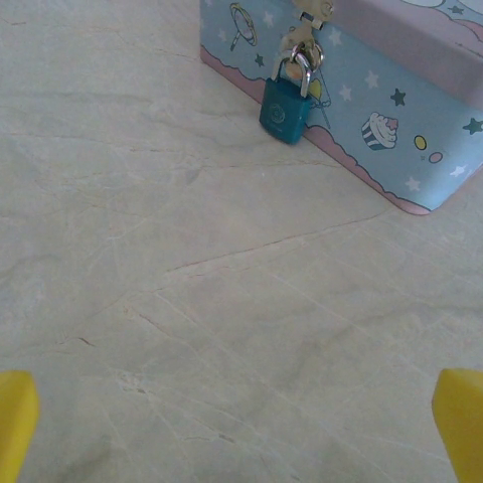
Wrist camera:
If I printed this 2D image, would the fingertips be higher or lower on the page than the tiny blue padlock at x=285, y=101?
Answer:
lower
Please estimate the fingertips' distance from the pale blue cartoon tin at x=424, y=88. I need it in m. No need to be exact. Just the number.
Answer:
0.13
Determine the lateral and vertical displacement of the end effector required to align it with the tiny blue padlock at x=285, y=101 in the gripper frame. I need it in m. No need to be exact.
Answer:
right: 0.02, then up: 0.05
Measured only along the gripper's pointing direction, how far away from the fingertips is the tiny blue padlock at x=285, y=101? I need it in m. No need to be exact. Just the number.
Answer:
0.13
